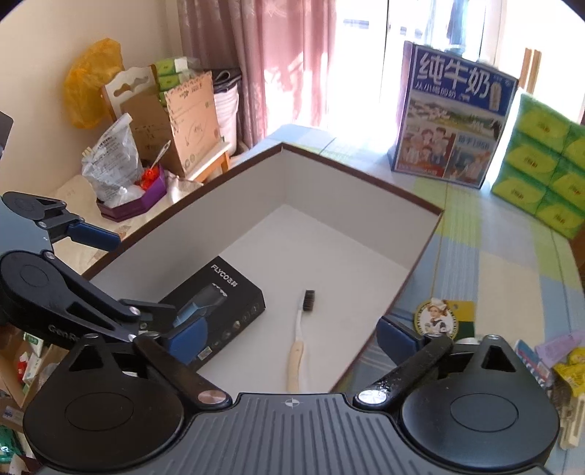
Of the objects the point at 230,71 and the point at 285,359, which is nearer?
the point at 285,359

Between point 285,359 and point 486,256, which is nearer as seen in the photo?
point 285,359

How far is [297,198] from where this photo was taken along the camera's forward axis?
0.433 metres

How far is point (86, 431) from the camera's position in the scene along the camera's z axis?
0.036m

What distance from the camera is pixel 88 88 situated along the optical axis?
87.7 cm

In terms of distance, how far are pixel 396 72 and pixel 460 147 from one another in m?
1.156

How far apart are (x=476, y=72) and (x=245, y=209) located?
1.574 ft

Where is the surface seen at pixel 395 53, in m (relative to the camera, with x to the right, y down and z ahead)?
(0.592, -1.119, 1.147)

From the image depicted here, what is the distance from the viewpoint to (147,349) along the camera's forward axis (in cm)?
7.5

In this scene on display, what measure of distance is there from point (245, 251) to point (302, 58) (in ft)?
4.474

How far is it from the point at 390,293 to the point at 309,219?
6.90 inches

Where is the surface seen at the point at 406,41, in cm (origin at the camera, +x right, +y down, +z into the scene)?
(22.1, -40.3, 37.0)

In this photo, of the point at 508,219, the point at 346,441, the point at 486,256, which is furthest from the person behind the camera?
the point at 508,219

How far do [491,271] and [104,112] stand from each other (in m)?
1.606

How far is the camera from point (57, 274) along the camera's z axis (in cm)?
10.7

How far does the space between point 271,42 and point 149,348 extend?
1627 mm

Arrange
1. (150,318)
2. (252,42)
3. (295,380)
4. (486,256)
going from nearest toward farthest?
(150,318) → (295,380) → (486,256) → (252,42)

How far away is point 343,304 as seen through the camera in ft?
1.094

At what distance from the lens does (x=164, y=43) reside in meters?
1.349

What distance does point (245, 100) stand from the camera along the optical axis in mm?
1447

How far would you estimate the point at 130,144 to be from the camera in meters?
0.905

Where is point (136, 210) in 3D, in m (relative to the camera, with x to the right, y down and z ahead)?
(-0.560, -0.159, 0.885)

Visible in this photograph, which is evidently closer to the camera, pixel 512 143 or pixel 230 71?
pixel 512 143
